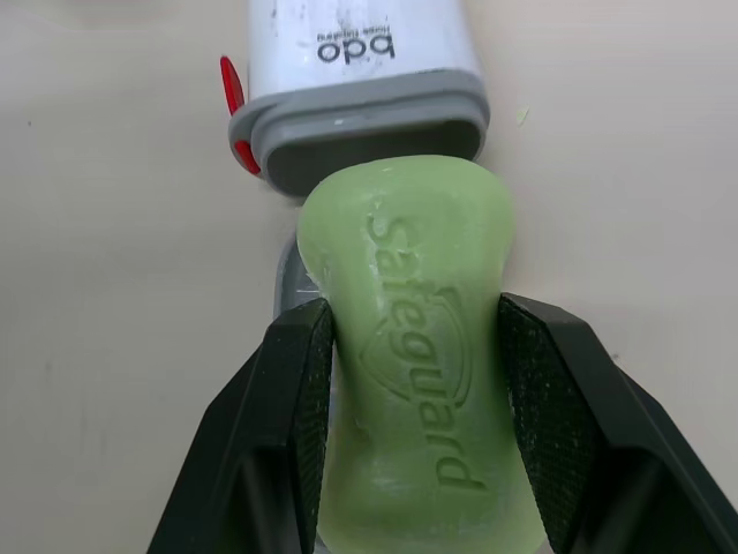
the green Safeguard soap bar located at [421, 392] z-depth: 87 mm
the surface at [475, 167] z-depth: 107 mm
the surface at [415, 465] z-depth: 86 mm
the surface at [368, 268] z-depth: 93 mm
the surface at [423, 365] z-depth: 88 mm
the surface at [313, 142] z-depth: 112 mm
